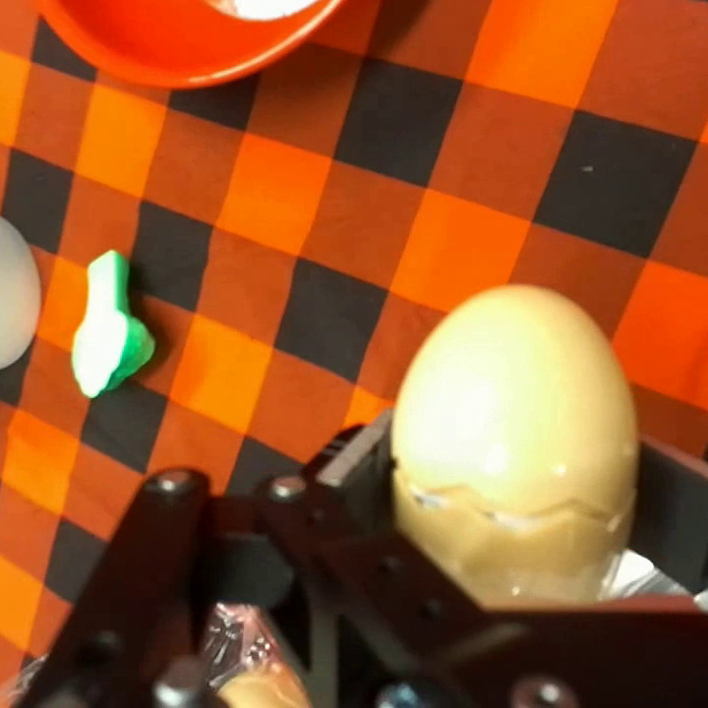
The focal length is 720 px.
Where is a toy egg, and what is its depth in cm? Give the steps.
Position in the image: (512, 413)
Edge pixels: (390, 446), (637, 441)
Span in the image = √((637 - 390)² + (446 - 441)²) = 247 px
True span ≈ 4.8 cm
Distance from the camera = focal length × true span / span in the image = 720 × 4.8 / 247 = 14.0 cm
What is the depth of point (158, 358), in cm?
33.2
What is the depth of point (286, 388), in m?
0.31
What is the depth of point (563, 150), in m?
0.26
